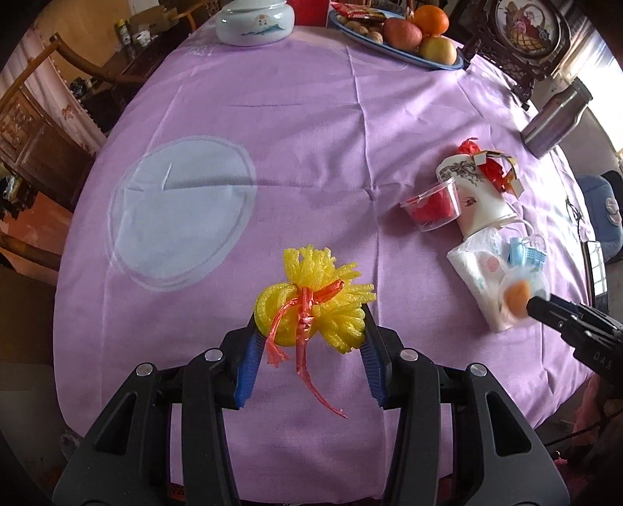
Query: Camera distance of the tablecloth at column 311, row 155? Roughly is fine.
Result: 22 cm
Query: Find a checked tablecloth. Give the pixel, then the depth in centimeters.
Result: not in the image
Query: Work out how far the point at column 230, row 211 is from the camera's viewpoint. Roughly is fine.
Result: 19 cm
